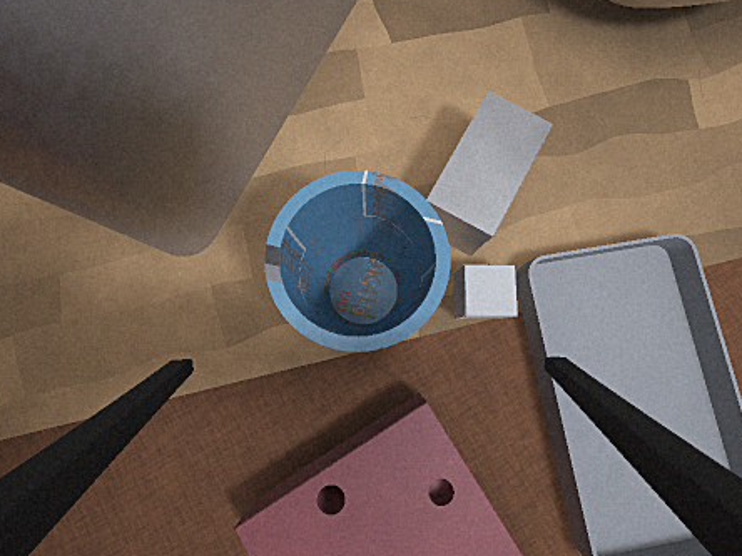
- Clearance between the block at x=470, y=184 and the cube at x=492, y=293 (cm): 1.0
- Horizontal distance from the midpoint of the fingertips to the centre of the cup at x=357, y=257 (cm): 3.3
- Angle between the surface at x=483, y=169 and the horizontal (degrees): 0
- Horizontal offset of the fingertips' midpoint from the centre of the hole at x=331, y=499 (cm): 6.3
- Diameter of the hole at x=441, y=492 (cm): 1.1
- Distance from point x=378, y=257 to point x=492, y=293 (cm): 6.0
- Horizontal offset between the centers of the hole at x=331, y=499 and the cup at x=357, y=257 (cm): 9.5
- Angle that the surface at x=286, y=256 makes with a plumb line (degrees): 2
